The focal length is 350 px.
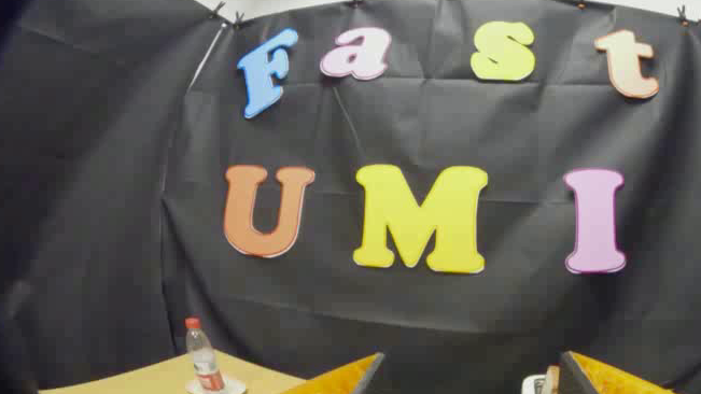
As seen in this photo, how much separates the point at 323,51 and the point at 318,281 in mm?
860

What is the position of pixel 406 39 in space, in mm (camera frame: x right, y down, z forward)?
(139, -585, 1014)

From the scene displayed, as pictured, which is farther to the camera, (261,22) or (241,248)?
(261,22)

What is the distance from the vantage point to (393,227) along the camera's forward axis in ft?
2.991

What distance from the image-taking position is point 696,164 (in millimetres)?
552

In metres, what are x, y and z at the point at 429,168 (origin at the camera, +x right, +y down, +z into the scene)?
(0.205, -0.087, 0.898)

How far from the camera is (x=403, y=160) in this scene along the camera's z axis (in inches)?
36.62

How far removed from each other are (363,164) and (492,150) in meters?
0.358

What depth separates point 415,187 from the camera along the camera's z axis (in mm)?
908

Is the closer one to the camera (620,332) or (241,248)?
(620,332)

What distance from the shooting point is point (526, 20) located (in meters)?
0.857

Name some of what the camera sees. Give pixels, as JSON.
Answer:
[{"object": "red cap", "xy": [193, 324]}]

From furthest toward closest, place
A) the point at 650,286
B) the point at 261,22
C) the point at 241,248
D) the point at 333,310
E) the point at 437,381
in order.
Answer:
the point at 261,22, the point at 241,248, the point at 333,310, the point at 437,381, the point at 650,286

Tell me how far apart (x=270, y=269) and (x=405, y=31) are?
950mm

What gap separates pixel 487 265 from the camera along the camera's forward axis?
2.615 ft

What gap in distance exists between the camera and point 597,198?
2.294 ft

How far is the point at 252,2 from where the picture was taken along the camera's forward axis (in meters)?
1.631

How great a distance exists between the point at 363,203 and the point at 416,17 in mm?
730
